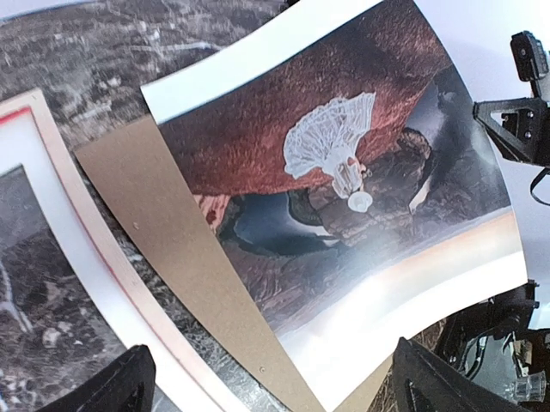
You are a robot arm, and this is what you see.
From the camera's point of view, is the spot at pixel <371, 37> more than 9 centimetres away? Yes.
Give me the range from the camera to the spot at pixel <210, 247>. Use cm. 26.0 centimetres or so.
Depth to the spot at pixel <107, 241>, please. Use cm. Looks like 20.1 centimetres.
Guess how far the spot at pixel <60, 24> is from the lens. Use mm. Estimated at 255 millimetres.
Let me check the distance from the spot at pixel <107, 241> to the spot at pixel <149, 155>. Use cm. Just about 9.6 centimetres.
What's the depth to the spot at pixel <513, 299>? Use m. It's 0.328 metres away.
